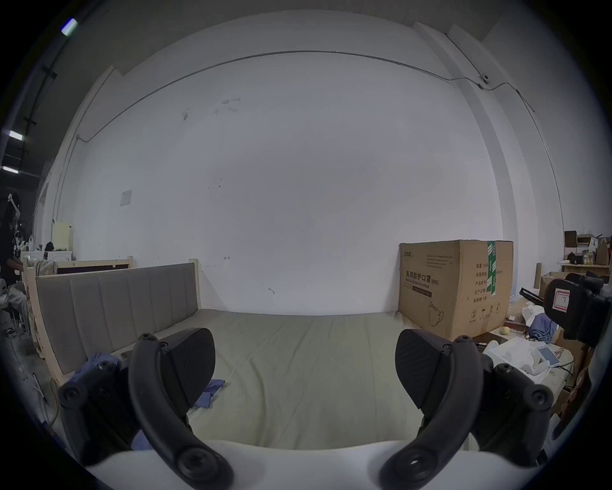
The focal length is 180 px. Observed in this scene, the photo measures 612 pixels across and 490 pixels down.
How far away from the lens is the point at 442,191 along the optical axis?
3.968 ft

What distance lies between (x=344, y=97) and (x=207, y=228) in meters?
1.624

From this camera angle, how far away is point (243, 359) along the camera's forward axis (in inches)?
24.23

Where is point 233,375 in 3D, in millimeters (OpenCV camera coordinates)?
(-257, 459, 499)

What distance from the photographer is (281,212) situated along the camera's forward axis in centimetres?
124.2

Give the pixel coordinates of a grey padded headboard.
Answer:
[117,305]

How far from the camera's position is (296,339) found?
0.825 metres

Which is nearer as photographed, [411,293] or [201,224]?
[411,293]

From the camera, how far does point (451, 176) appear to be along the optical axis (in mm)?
1210

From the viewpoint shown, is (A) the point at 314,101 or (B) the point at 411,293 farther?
(A) the point at 314,101

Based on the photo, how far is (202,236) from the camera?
4.108 ft

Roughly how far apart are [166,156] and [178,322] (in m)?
1.522

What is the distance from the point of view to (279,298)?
1.229m

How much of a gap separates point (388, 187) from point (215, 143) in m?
1.459

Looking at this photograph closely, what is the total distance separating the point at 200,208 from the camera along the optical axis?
4.128 ft

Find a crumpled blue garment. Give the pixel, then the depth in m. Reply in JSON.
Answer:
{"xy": [211, 390], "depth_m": 0.397}

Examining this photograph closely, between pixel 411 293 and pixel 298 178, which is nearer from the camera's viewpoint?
pixel 411 293

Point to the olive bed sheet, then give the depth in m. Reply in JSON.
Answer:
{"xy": [298, 365], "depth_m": 0.601}

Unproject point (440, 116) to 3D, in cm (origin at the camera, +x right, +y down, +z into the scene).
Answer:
(140.8, -135.5, 122.6)

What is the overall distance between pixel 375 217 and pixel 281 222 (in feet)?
2.182
